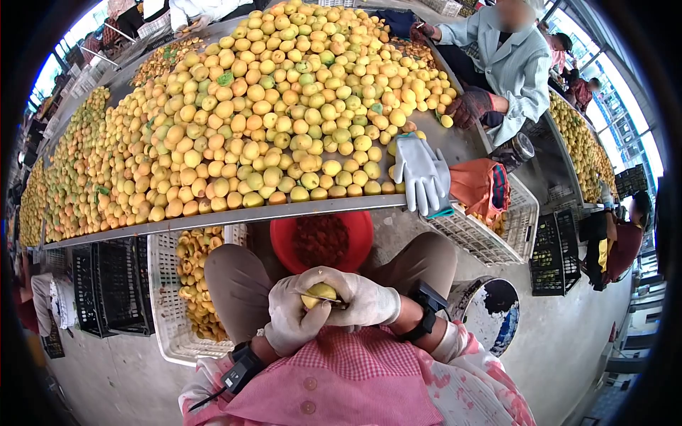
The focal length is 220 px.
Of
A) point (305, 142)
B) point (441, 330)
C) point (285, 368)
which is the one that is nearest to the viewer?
point (285, 368)

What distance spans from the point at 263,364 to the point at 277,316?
2.93 inches

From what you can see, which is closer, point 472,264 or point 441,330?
point 441,330

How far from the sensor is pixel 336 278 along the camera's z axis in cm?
26.8

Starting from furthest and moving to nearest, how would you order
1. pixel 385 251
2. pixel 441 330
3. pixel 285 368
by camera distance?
pixel 385 251
pixel 441 330
pixel 285 368

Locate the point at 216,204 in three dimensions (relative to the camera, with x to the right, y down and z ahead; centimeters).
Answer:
(-27.6, -4.9, 43.3)

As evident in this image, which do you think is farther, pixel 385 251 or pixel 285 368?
pixel 385 251

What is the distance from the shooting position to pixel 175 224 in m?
0.396

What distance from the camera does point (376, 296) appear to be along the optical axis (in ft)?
0.887

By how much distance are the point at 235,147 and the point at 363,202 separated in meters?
0.317

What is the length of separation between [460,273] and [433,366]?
2.712 feet

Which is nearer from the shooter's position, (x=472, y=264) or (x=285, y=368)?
(x=285, y=368)

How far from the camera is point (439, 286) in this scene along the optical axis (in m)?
0.452

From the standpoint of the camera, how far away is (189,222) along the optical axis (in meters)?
0.397

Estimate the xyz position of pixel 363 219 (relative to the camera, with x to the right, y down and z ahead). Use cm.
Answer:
(7.4, -2.0, 67.4)

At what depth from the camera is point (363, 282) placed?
27.9cm

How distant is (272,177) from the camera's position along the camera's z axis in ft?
1.400

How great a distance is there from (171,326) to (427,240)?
2.963ft

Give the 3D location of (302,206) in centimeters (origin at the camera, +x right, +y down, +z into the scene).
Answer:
(-7.5, -4.0, 43.4)

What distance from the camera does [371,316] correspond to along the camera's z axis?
26.1cm

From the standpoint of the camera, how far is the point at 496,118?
64.8cm

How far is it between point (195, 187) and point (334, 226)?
21.47 inches

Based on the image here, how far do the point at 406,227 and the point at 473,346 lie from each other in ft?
2.213
